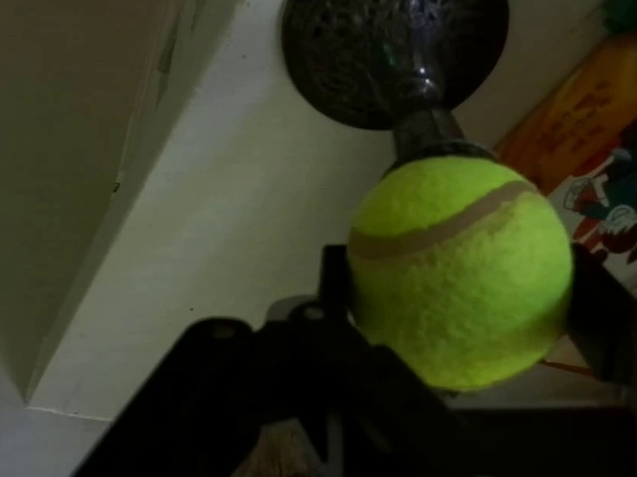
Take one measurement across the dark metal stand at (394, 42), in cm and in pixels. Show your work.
True span ≈ 9.3 cm
Opposite edges: (282, 29), (499, 56)
Span in pixels = √((499 − 282)² + (56 − 29)²) = 219 px
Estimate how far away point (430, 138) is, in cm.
17.7
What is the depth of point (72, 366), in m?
0.412
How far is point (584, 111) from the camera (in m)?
0.247
